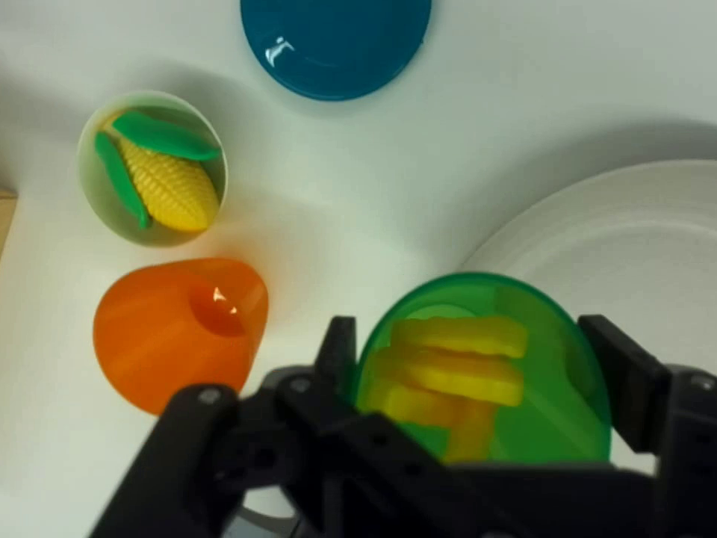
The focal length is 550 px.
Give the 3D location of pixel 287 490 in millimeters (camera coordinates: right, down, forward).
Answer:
(-16, 49, 121)

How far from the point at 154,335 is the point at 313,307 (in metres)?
0.09

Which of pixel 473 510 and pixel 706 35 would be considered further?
pixel 706 35

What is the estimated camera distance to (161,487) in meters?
0.09

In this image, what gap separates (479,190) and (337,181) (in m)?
0.08

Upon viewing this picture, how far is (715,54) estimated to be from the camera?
269 millimetres

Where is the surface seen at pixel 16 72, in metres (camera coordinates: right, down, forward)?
(-0.196, -0.112, 0.314)

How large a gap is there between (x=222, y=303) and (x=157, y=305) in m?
0.04

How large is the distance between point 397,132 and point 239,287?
11.8 centimetres

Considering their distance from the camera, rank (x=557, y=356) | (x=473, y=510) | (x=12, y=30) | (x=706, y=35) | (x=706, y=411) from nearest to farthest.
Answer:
(x=473, y=510), (x=706, y=411), (x=557, y=356), (x=706, y=35), (x=12, y=30)

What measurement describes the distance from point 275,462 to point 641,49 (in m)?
0.27

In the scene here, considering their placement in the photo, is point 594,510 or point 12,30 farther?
point 12,30

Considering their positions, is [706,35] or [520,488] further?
[706,35]

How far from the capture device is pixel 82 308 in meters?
0.35

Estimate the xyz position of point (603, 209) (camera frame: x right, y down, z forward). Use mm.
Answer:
(123, -30, 275)

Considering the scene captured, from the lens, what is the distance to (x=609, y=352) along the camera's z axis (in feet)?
0.46

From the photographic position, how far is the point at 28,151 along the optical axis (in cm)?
32.4

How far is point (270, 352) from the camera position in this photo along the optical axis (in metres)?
0.34

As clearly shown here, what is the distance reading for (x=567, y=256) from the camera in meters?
0.29

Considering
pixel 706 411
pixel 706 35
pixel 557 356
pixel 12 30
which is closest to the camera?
pixel 706 411

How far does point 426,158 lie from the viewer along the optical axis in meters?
0.30

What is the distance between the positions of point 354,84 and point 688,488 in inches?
9.80

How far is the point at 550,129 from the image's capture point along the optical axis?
0.939ft
